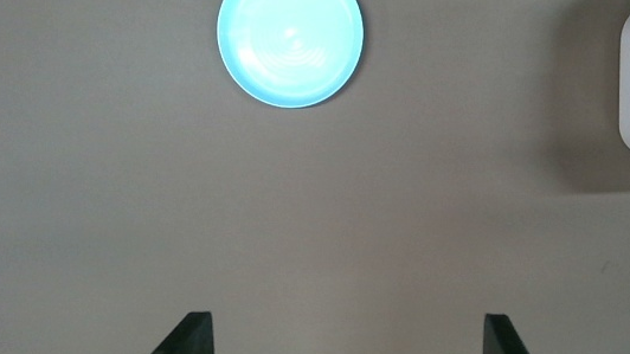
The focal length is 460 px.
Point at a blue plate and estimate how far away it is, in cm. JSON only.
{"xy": [290, 19], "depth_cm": 58.5}
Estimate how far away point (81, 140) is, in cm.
62.1
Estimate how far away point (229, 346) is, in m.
0.665
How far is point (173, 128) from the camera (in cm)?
61.5
